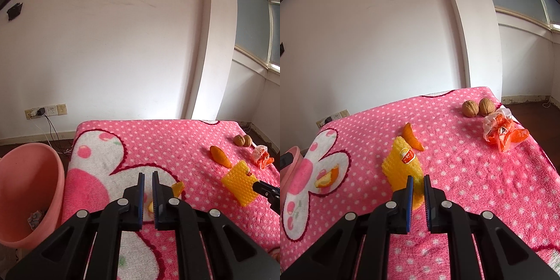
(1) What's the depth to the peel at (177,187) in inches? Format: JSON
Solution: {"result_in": 7.3}
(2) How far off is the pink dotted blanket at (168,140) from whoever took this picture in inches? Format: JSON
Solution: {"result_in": 12.1}
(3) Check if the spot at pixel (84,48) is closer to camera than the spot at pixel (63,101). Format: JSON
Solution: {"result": true}
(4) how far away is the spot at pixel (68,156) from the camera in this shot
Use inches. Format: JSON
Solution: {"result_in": 35.1}
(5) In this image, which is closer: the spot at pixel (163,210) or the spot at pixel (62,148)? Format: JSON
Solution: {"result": "spot at pixel (163,210)"}
